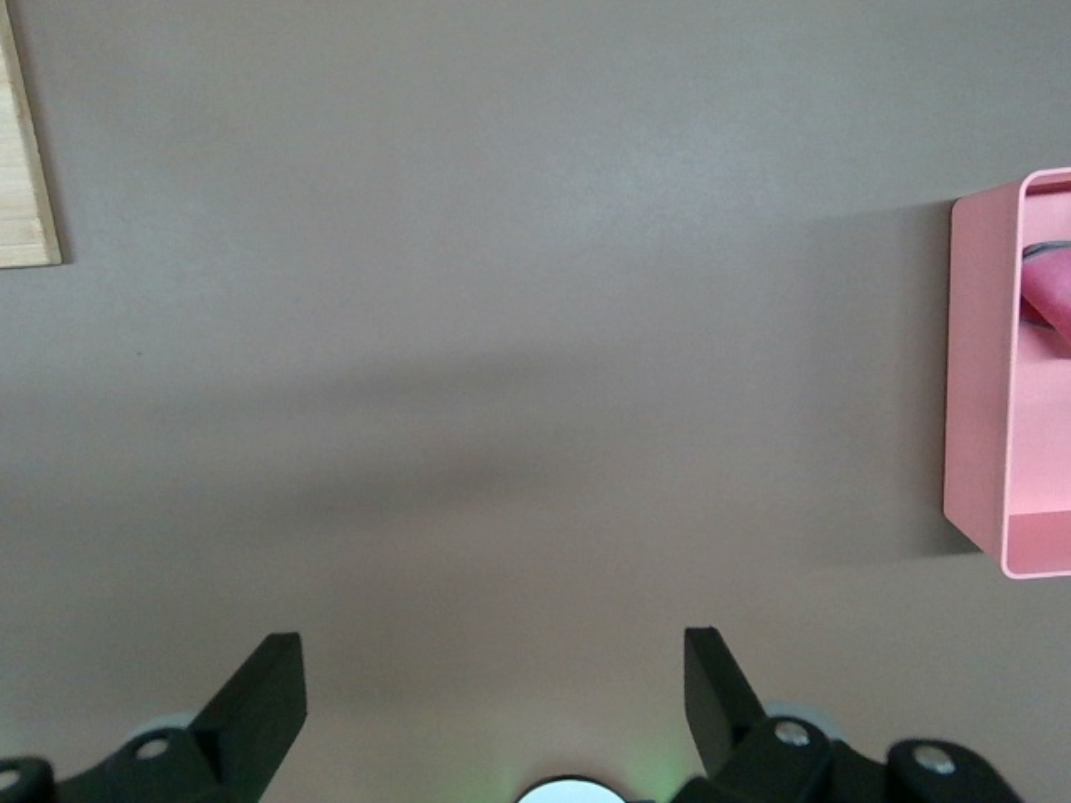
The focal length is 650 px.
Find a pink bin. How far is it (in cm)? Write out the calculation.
Position in the image: (1009, 367)
Edges: (1007, 184), (1007, 572)
Span in the image = 572 - 184 = 388 px
Physical span ≈ 31.5 cm
Distance = focal length · physical span / span in the image = 650 · 31.5 / 388 = 52.8 cm
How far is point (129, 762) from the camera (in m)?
0.100
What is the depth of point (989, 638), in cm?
64.5
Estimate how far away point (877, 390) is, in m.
0.598
